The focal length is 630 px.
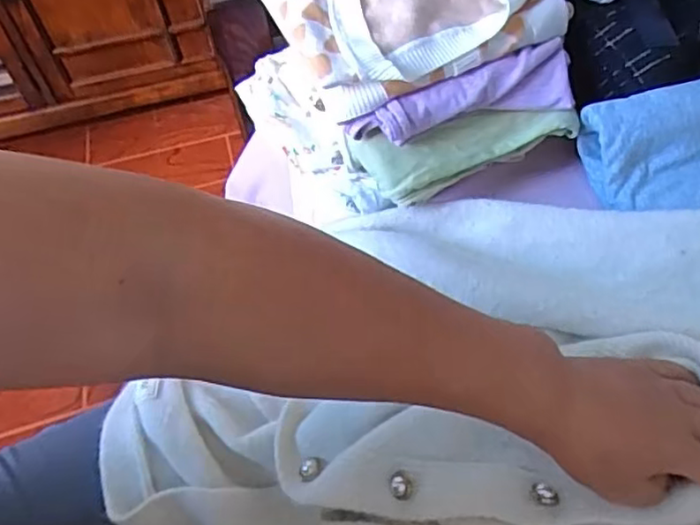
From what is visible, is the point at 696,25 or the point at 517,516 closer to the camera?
the point at 517,516

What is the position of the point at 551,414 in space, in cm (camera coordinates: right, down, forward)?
(10.4, 7.6, 32.6)

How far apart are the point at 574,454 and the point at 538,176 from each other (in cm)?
30.9

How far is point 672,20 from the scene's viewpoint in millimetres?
483

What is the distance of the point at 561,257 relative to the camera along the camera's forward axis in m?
0.486

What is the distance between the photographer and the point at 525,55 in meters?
0.489

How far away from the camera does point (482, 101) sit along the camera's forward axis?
0.484 metres

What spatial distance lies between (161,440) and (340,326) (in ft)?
0.836

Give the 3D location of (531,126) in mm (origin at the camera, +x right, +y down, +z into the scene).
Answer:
(152, -113, 501)

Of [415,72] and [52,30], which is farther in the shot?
[52,30]

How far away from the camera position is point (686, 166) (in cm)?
50.3

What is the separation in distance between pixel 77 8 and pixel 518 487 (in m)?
1.317

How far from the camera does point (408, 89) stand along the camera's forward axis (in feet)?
1.521

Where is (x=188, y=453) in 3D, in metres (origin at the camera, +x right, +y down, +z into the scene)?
(-0.114, 0.135, 0.499)

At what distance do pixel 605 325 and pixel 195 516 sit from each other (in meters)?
0.317

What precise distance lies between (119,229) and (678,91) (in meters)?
0.445

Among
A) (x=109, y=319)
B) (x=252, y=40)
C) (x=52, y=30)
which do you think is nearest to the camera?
(x=109, y=319)

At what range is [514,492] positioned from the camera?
0.398m

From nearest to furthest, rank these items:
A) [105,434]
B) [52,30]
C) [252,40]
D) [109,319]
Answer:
[109,319] → [105,434] → [252,40] → [52,30]

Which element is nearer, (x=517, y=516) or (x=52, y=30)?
(x=517, y=516)

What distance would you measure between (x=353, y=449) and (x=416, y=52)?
0.284 m

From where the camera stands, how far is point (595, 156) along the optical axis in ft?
1.736

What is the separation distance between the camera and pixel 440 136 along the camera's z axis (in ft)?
1.637
